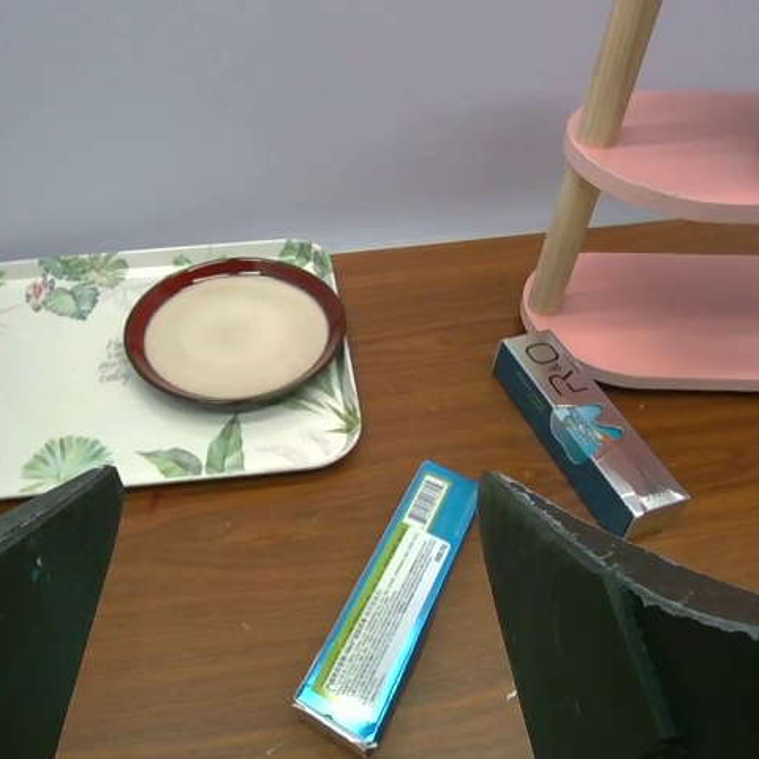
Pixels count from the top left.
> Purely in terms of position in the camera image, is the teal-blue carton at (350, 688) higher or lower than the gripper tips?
In the camera image, the teal-blue carton at (350, 688) appears lower than the gripper tips.
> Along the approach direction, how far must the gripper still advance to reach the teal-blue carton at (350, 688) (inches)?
Projected onto the approach axis, the distance from the fingertips to the teal-blue carton at (350, 688) comes to 0.8 inches.
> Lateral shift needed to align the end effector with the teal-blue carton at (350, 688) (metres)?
The lateral offset of the teal-blue carton at (350, 688) from the gripper fingertips is 0.019 metres to the right.
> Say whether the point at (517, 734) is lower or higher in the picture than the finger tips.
In the picture, the point at (517, 734) appears lower than the finger tips.
